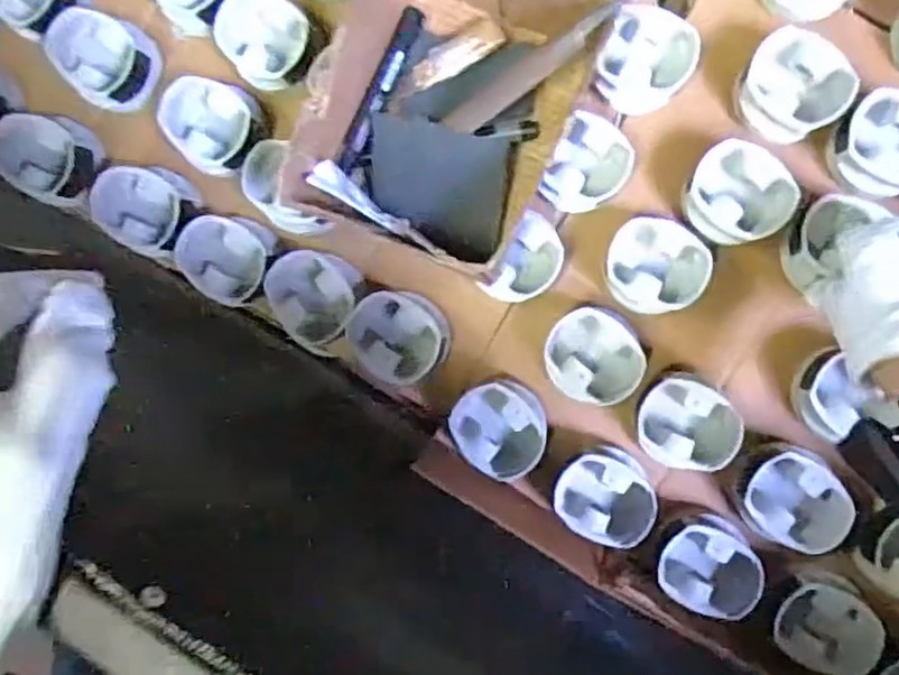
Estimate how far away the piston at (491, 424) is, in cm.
59.9
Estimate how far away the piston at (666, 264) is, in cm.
58.1
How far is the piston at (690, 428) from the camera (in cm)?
58.0
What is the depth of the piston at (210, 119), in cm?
62.9
